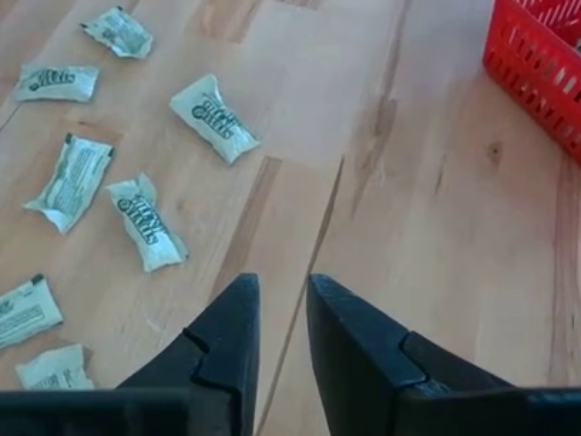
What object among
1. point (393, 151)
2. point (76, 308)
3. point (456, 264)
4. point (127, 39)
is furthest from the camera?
point (127, 39)

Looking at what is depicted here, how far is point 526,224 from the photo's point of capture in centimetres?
26.1

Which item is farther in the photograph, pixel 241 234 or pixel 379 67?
pixel 379 67

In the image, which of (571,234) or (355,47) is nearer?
(571,234)

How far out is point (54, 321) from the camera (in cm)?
22.2

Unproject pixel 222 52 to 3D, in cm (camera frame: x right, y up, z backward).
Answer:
(-4.6, 11.1, -30.8)

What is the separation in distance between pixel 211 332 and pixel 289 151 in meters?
0.209

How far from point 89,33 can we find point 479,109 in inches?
10.29

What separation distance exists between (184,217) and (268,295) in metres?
0.064

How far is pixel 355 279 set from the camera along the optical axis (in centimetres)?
24.2

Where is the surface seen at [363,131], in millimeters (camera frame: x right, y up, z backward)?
(43, 52, -284)

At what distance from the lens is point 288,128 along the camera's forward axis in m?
0.282

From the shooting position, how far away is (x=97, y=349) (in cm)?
21.9

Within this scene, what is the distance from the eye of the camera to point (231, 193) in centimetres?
26.1

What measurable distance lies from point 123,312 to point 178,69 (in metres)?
0.164

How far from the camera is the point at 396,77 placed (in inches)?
11.96

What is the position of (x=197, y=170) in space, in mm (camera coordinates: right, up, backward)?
(-55, 28, -267)

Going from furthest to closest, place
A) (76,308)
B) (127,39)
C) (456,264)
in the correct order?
(127,39)
(456,264)
(76,308)

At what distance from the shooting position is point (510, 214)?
10.35 inches

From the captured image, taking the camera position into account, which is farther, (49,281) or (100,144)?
(100,144)

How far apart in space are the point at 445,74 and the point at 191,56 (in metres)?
0.165

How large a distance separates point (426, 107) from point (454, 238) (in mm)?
88

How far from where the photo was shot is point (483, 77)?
1.003ft
